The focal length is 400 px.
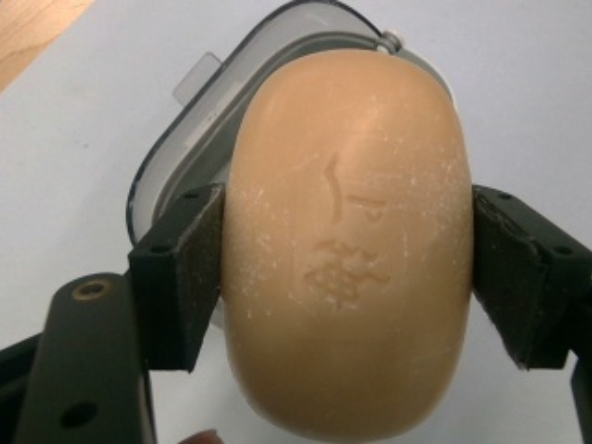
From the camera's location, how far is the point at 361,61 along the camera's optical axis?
9.0 cm

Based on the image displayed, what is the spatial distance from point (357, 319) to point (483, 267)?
0.034m

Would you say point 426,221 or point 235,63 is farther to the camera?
point 235,63

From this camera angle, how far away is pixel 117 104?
0.209 meters

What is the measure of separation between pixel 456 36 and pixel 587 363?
7.38 inches

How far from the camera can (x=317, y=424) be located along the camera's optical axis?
8.3 centimetres

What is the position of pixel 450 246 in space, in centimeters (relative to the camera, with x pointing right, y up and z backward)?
(3.3, -0.5, -8.3)

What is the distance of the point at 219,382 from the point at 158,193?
9.1 centimetres

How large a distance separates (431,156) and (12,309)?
0.204 m

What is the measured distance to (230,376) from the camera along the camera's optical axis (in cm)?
18.4

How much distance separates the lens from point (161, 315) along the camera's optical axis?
7.4cm

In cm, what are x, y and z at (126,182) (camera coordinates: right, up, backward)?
(-8.3, 2.0, -20.2)

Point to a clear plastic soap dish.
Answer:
(204,119)

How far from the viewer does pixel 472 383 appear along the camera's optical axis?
17.6 centimetres

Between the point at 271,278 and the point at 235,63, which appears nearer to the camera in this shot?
the point at 271,278

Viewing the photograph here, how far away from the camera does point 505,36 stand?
204 millimetres

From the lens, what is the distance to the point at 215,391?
0.599 ft

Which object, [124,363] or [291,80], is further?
[291,80]
